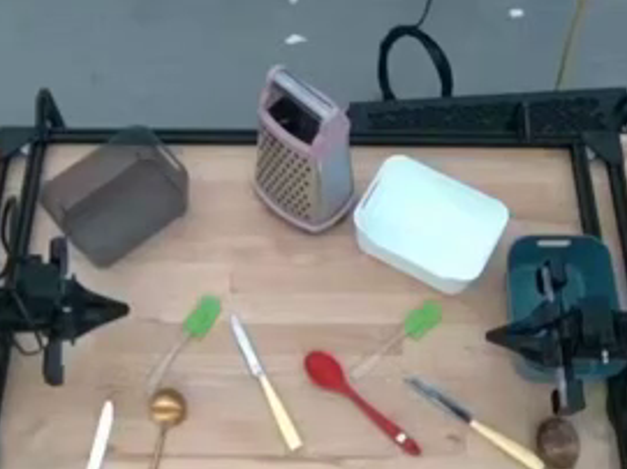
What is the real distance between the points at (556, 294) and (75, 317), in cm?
57.3
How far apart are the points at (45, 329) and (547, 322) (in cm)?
58.8
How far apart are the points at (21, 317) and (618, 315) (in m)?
0.690
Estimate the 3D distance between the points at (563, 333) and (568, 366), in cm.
3.7
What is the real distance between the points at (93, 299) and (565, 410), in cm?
56.6
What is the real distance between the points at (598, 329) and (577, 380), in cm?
6.6
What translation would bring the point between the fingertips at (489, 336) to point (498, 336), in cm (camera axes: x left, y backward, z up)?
-0.9, 0.7, 0.1
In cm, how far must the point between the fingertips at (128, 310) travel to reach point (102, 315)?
3.5
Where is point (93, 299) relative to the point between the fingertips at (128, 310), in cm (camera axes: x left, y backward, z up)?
3.9, 1.7, 1.6
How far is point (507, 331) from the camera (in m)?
0.854
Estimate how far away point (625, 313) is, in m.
0.854
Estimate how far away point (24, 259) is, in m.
0.846
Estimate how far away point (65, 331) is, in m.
0.871
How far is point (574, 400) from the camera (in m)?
0.801
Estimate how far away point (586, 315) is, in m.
0.793
